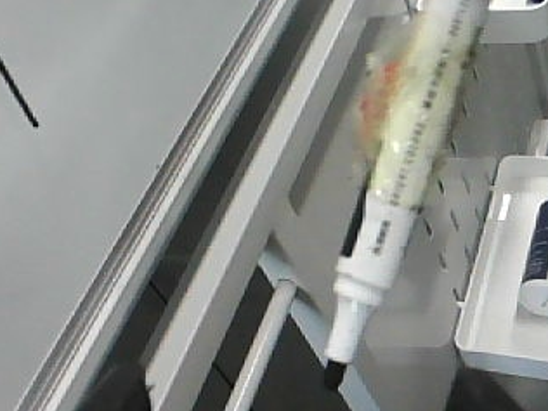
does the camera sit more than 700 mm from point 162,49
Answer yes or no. no
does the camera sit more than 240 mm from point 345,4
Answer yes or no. yes
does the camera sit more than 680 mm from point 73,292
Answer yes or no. no
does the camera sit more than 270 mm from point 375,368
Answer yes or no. yes
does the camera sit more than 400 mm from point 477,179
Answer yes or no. yes
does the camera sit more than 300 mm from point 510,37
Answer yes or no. yes
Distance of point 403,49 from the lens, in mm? The depth at point 403,49 is 198 mm.
